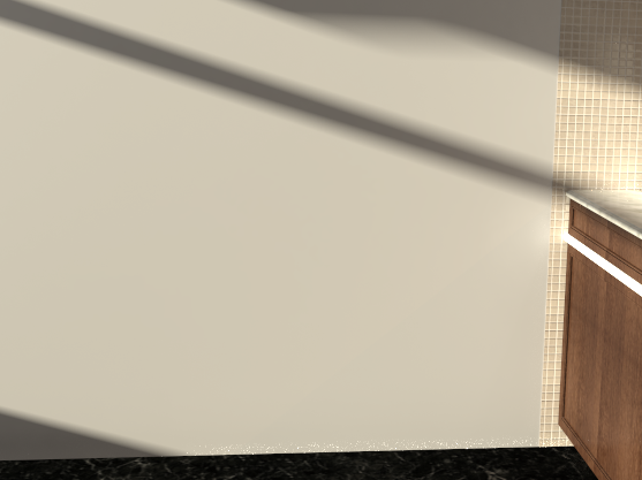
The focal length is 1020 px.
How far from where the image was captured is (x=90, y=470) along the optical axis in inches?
162

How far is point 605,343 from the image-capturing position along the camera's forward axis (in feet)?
12.2

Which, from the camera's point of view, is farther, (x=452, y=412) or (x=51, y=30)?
(x=452, y=412)

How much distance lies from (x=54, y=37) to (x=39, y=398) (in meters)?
1.40

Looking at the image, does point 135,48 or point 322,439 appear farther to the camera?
point 322,439

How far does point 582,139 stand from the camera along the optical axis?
4.06m

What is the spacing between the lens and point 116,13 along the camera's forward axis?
3855 millimetres

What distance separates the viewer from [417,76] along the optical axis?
3969 millimetres

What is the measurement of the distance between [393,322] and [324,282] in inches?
13.0

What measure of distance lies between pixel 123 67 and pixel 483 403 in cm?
198

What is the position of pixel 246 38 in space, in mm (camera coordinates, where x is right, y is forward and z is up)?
(-289, 3901, 776)

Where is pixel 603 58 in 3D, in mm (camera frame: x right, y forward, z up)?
(1141, 3991, 732)

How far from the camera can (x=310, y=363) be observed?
4190 millimetres

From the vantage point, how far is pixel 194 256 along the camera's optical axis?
4.07 m

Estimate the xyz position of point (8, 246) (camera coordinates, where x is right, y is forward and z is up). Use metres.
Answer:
(-1.18, 4.02, -0.02)

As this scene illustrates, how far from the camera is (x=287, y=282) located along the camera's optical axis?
4.12 metres

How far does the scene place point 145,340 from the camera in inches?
163

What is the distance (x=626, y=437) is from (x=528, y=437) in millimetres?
823

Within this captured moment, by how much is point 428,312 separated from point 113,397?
4.20 feet

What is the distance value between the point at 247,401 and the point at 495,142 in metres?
1.43
